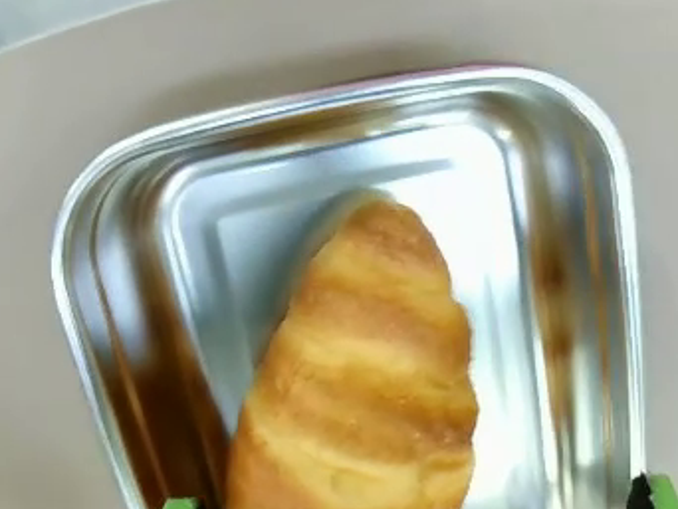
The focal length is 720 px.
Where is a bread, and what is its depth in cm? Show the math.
Position in the image: (353, 416)
Edge pixels: (248, 394), (468, 485)
Apparent size = √((468 - 248)² + (485 - 394)²) = 238 px
Actual size ≈ 6.3 cm
Depth = focal length × actual size / apparent size = 720 × 6.3 / 238 = 19.1 cm
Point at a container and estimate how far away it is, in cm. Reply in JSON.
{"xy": [603, 224], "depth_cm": 15.8}
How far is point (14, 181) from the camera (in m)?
0.19
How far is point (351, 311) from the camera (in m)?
0.18
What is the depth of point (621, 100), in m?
0.19
